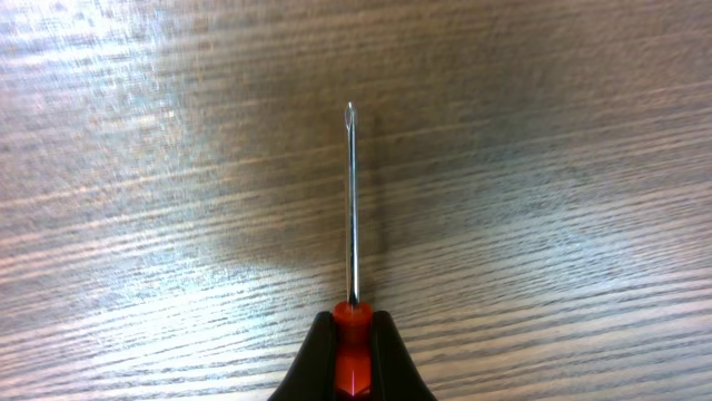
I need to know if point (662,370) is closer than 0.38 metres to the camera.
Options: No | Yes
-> Yes
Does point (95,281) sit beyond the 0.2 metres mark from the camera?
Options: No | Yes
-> No
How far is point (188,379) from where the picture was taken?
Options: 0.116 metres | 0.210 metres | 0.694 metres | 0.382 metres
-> 0.116 metres
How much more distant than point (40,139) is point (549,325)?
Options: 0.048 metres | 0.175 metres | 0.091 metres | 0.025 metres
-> 0.048 metres
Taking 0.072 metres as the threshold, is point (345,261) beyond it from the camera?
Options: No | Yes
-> Yes
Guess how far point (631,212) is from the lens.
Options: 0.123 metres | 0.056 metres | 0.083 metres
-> 0.123 metres
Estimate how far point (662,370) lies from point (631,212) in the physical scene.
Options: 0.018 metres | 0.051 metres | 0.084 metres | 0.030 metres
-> 0.084 metres
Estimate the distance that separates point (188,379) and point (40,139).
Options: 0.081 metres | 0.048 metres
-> 0.081 metres
